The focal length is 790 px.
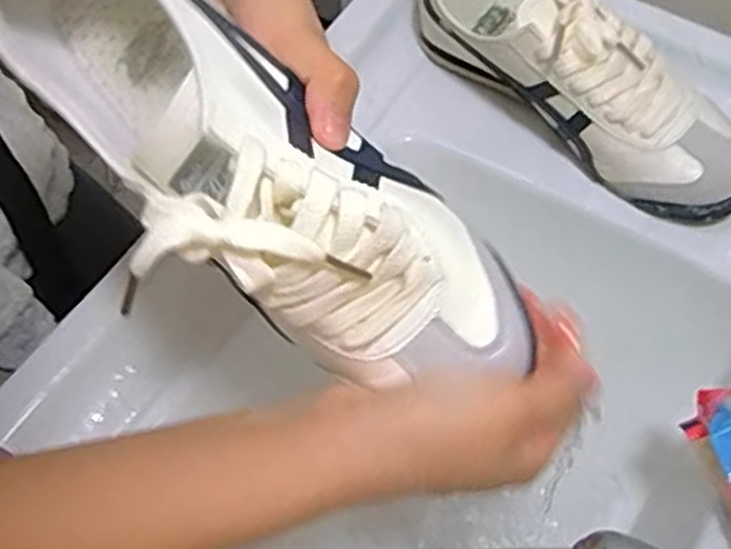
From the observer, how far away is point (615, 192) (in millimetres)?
518

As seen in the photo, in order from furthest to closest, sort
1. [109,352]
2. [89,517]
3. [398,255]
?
1. [109,352]
2. [398,255]
3. [89,517]

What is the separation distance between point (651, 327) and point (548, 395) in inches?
9.87

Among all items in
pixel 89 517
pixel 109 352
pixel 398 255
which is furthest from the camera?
pixel 109 352

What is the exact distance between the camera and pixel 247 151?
27.6 cm

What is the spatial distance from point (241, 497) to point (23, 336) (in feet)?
0.943

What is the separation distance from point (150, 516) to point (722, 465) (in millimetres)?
276

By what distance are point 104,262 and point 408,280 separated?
349 mm

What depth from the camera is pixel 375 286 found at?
304 millimetres

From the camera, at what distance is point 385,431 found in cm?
27.9

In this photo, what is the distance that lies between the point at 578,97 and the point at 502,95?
88 millimetres

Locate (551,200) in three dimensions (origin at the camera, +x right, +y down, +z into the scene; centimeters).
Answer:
(13.1, -5.2, 54.9)

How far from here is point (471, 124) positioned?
0.576 metres

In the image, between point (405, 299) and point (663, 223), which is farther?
point (663, 223)

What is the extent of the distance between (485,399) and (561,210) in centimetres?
28.8

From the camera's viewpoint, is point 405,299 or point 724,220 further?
point 724,220

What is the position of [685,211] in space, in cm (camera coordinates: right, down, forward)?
(20.3, -4.0, 48.9)

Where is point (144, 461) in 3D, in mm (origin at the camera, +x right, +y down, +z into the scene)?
(-78, 67, 282)

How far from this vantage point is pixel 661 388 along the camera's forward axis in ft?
1.700

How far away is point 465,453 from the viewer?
0.282 meters

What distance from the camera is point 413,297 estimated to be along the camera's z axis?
30.9cm

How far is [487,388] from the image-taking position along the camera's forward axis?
29.1 cm

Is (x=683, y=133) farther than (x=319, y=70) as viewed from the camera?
Yes
